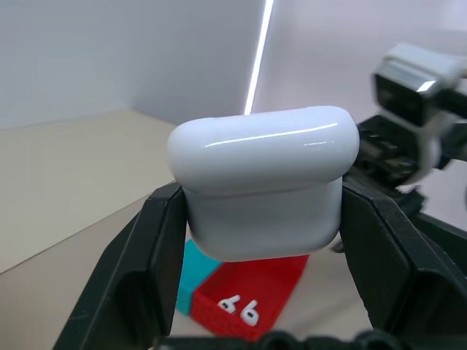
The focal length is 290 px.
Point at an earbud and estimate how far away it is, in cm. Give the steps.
Position in the image: (249, 315)
Edge pixels: (246, 306), (258, 319)
Span in pixels = √((258 − 246)² + (319 − 306)²) = 18 px
Real span ≈ 1.6 cm
Distance from the camera = focal length × real span / span in pixels = 290 × 1.6 / 18 = 25.8 cm
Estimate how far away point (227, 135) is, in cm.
7.7
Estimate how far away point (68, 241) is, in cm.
33.8
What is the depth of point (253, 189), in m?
0.081
